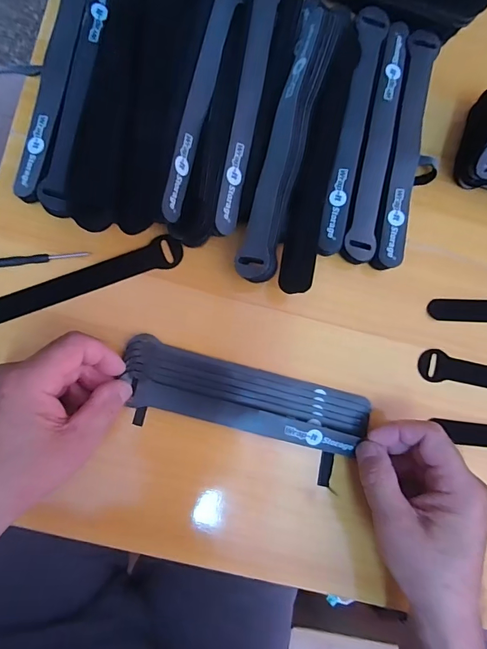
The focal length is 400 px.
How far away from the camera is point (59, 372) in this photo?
251 mm

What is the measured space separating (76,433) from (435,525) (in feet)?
0.787

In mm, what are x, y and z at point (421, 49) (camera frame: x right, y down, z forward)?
(145, -226, 353)

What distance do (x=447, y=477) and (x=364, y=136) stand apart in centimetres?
26.2

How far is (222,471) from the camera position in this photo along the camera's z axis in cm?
57.6

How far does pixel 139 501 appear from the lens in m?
0.567

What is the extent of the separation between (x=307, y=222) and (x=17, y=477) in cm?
26.3

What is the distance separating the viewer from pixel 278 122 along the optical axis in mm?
310

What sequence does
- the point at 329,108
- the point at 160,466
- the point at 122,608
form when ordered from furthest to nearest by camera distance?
the point at 160,466
the point at 122,608
the point at 329,108

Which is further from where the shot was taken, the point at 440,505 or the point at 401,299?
the point at 401,299

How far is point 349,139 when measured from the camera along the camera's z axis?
0.332 metres

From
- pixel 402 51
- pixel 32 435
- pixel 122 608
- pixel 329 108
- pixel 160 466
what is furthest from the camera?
pixel 160 466

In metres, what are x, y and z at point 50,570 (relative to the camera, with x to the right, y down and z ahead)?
(-0.198, 0.252, 0.389)

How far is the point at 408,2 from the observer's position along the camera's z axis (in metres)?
0.334

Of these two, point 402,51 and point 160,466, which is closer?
point 402,51

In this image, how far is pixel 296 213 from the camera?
314 millimetres

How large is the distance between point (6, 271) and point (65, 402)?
0.376 feet

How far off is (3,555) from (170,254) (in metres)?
0.335

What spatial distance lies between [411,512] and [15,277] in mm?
338

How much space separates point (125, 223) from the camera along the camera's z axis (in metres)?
0.272

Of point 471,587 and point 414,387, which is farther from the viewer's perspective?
point 414,387

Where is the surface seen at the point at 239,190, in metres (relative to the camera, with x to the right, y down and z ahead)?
(-0.004, -0.101, 0.311)

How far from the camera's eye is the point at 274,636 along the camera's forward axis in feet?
1.376
